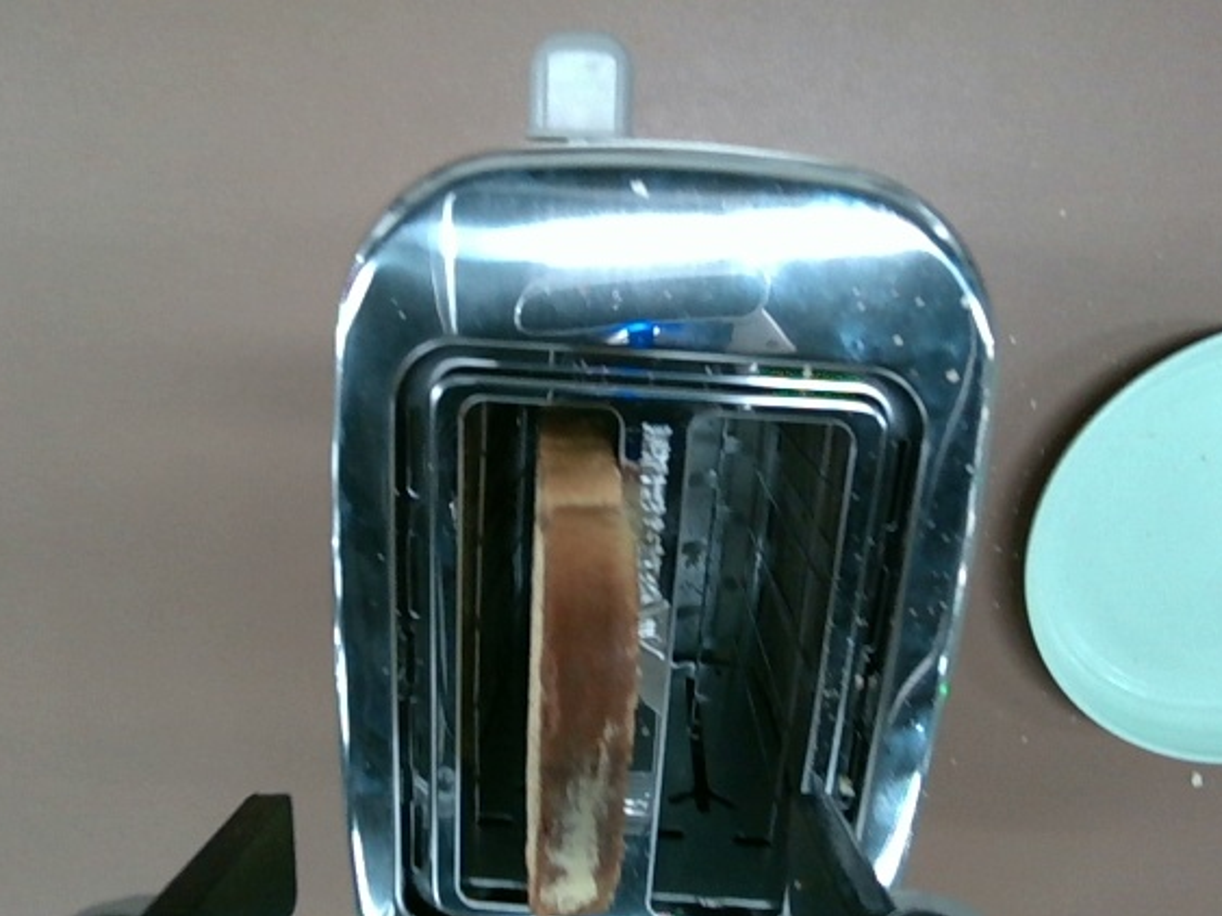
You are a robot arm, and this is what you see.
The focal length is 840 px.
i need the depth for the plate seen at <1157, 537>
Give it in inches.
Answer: 14.5
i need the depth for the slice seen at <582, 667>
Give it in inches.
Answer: 6.1
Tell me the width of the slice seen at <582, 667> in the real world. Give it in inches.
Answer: 0.8
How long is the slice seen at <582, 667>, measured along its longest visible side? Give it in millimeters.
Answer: 109
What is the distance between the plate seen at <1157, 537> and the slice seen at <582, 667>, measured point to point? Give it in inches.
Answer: 12.9
